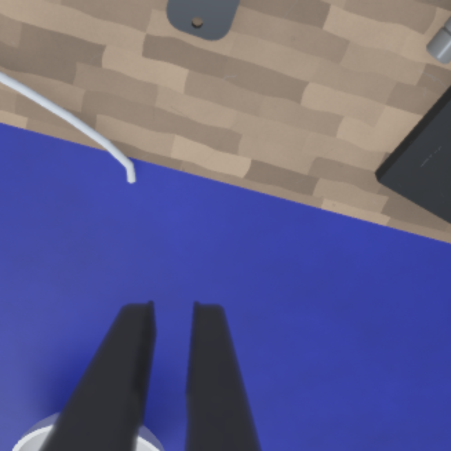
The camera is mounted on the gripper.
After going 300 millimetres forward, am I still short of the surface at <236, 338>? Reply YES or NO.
NO
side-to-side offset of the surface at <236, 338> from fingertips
11 millimetres right
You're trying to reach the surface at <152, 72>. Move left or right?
left
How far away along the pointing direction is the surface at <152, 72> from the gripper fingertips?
153 millimetres
